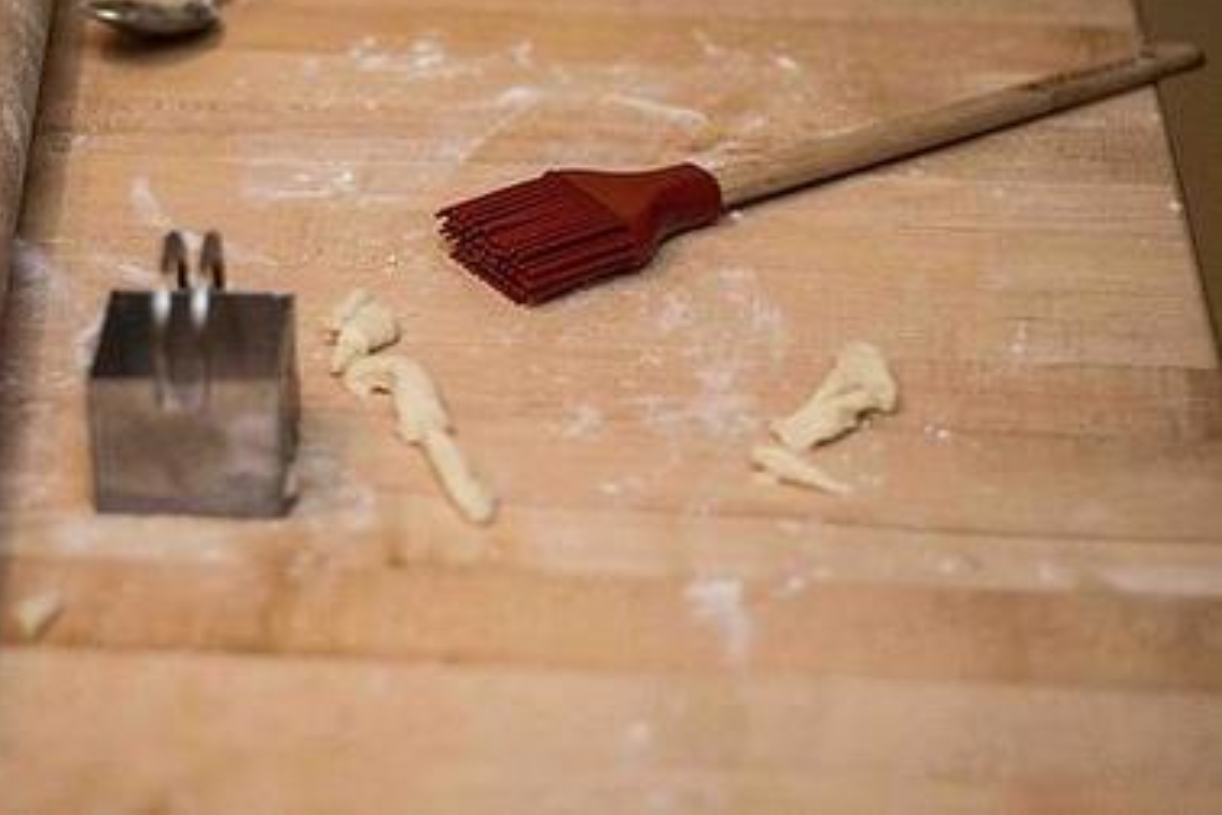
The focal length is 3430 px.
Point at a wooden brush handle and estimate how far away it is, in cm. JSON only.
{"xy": [948, 121], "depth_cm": 106.0}
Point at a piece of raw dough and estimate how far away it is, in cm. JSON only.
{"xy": [425, 428], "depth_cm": 93.7}
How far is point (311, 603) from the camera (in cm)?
89.3
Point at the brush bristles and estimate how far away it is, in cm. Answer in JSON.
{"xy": [538, 240], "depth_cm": 99.2}
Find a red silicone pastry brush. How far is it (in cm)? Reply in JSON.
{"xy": [683, 198], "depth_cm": 101.3}
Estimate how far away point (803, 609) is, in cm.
89.6
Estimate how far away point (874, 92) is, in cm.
109.7
